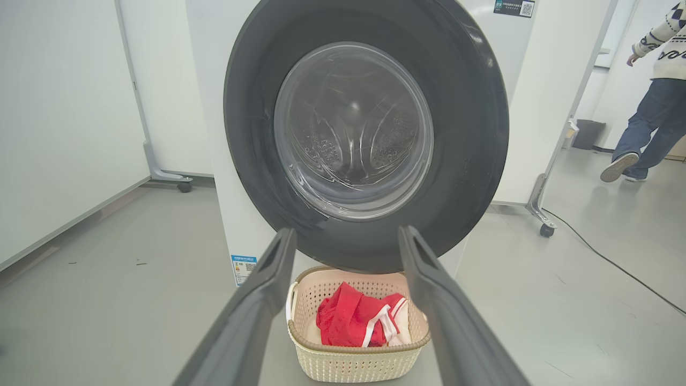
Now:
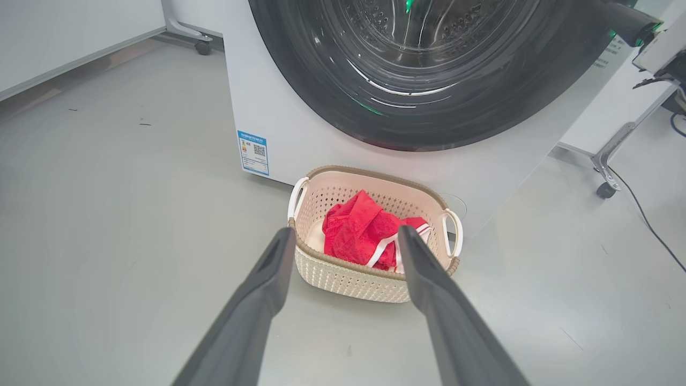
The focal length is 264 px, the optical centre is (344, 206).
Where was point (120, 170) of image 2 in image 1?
[125, 311]
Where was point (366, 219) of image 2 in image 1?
[352, 306]
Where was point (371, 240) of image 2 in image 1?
[360, 323]
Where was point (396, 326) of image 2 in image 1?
out of view
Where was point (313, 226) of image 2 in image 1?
[308, 323]
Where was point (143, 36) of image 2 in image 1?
[130, 186]
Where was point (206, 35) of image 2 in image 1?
[186, 176]
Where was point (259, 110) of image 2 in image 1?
[247, 234]
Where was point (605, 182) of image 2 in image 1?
[543, 224]
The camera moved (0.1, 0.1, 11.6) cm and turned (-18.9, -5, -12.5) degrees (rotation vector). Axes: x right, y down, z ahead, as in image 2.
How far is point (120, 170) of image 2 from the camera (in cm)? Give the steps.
In image 1: (125, 311)
Lens distortion: too large to triangulate
Depth by eye ≈ 52.0 cm
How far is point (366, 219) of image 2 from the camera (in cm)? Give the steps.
In image 1: (352, 306)
Lens distortion: small
Without the rotation = (352, 306) rotated by (18.9, 5, 12.5) degrees = (363, 217)
Shift in x = 363 - 366 = -3 px, too small to triangulate
Depth by eye ≈ 44.9 cm
